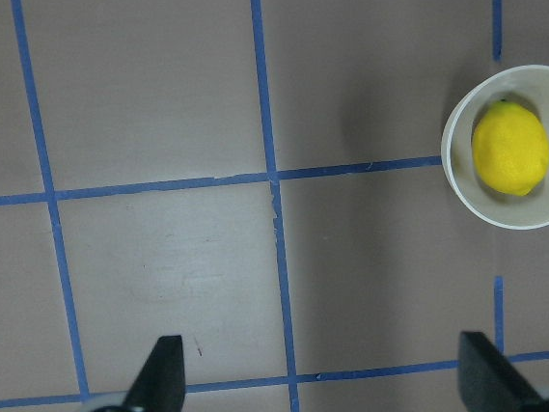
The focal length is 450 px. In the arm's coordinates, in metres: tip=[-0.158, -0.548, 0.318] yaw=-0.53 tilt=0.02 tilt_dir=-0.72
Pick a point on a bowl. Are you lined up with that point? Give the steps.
Bowl: pixel (547, 91)
Where the gripper would land: (291, 200)
Gap right in the image ≈ 0.245 m
Gap up in the image ≈ 0.106 m
Image right, in the arm's axes = (cos(yaw), sin(yaw)) = (cos(-0.53), sin(-0.53)) = (0.863, -0.506)
Image up, in the arm's axes = (-sin(yaw), cos(yaw)) = (0.506, 0.863)
Move = gap right · image right + gap up · image up = 0.245 · (0.863, -0.506) + 0.106 · (0.506, 0.863) = (0.265, -0.032) m
Goal = tip + move = (-0.158, -0.548) + (0.265, -0.032) = (0.107, -0.580) m
Length of the move = √(0.265² + (-0.032)²) = 0.267 m
Lined up (within 0.02 m)? 0.267 ≥ 0.02, so no
